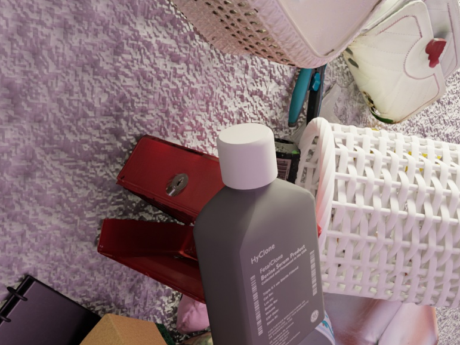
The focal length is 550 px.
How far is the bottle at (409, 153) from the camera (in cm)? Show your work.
Endpoints: (370, 129), (442, 160)
True size ≈ 10.8 cm
Apparent size = √((442 − 370)² + (160 − 129)²) = 78 px
Distance from the camera = focal length × true size ÷ apparent size = 550 × 10.8 ÷ 78 = 76.2 cm
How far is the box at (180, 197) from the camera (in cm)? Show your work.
Endpoints: (190, 148), (148, 277)
True size ≈ 12.2 cm
Apparent size = √((190 − 148)² + (277 − 148)²) = 136 px
Distance from the camera = focal length × true size ÷ apparent size = 550 × 12.2 ÷ 136 = 49.3 cm
